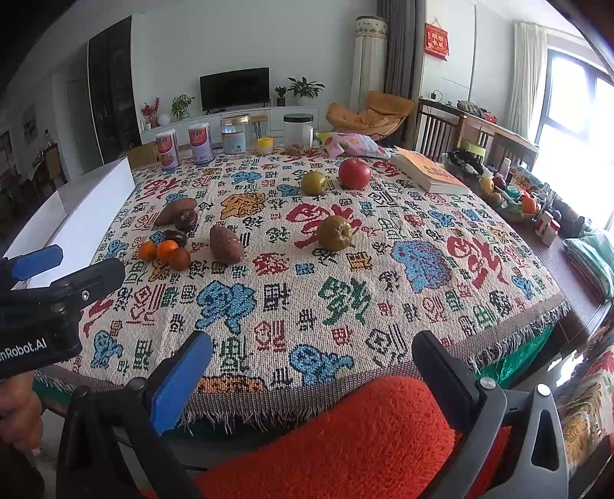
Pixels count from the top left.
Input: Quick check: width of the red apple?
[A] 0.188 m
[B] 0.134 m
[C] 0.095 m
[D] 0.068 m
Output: D
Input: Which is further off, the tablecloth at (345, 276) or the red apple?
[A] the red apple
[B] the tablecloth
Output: A
